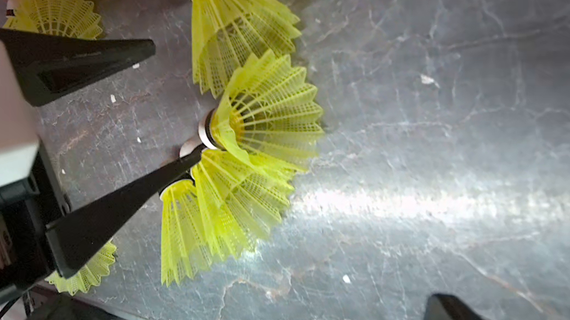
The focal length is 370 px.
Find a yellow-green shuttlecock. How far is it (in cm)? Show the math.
Position in the image: (241, 22)
Opposite edges: (191, 26), (294, 15)
Span in pixels = sqrt((294 - 191)^2 + (26 - 15)^2) = 104 px
Actual span ≈ 5.7 cm
Distance = focal length * actual span / span in pixels = 370 * 5.7 / 104 = 20.3 cm
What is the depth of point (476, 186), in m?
0.177
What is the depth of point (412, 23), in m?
0.178
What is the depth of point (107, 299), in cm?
42.1
